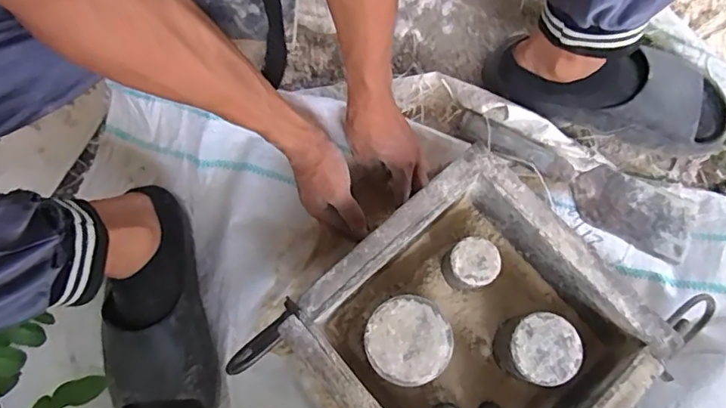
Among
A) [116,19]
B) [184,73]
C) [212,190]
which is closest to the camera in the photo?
[116,19]

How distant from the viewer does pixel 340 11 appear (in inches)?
16.00

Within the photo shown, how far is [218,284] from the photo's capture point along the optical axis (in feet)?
1.869

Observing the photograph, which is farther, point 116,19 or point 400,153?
point 400,153

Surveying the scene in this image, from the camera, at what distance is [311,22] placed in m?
0.651

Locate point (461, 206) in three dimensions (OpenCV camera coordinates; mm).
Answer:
(102, 3, 568)

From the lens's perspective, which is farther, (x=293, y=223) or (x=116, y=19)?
(x=293, y=223)

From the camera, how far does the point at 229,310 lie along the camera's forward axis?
0.557 meters

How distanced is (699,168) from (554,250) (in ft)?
0.815

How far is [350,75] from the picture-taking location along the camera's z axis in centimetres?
47.4

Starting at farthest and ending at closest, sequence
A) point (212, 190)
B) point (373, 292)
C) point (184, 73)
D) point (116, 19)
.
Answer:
point (212, 190) > point (373, 292) > point (184, 73) > point (116, 19)

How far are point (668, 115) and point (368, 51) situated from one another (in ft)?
1.124

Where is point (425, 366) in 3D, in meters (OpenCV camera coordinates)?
(0.052, 0.135, 0.458)

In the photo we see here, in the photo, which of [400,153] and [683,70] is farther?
[683,70]

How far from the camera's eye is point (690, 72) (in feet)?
1.917

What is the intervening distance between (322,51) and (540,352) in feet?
1.352

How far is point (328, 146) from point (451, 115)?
0.157m

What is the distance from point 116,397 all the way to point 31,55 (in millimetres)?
357

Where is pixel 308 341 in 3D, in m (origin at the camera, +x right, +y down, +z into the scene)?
(-0.045, 0.114, 0.456)

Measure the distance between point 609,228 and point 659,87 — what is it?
153 mm

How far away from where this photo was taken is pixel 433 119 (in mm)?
617

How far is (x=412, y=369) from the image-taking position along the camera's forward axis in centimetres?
45.8

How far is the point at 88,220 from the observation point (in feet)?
1.480
